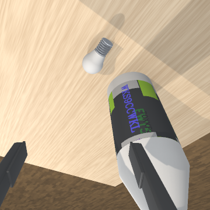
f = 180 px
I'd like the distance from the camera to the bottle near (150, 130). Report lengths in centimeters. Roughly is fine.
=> About 14 cm.
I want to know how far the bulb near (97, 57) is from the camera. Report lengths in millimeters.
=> 160 mm, roughly.
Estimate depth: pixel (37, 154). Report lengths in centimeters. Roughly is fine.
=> 29 cm or so.
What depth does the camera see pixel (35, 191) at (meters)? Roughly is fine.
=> Roughly 2.25 m.
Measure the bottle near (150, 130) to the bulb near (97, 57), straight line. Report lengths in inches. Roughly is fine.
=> They're about 3 in apart.
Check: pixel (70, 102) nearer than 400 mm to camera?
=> Yes
